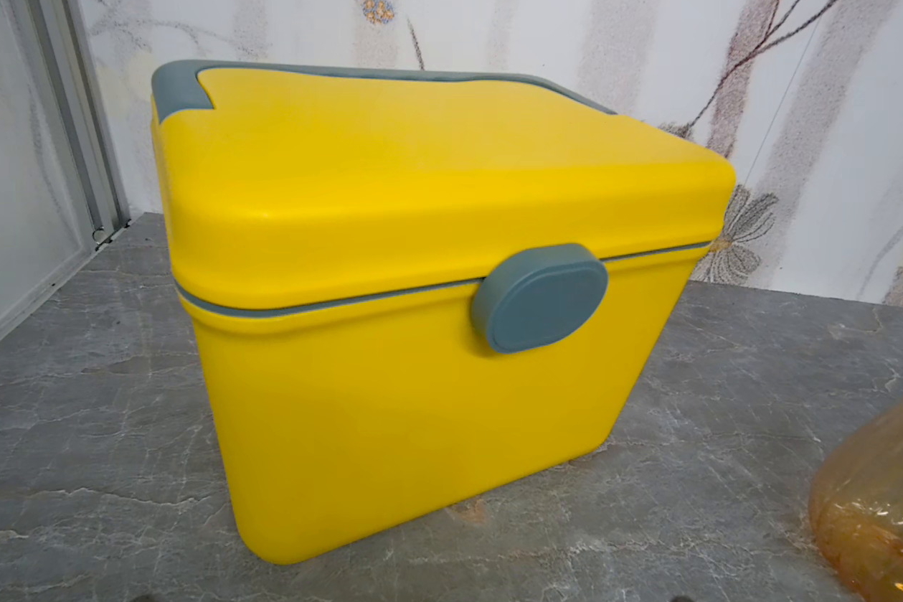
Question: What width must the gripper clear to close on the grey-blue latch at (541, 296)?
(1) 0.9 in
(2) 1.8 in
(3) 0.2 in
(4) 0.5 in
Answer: (2) 1.8 in

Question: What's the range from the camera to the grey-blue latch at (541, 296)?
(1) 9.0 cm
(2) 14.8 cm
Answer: (2) 14.8 cm

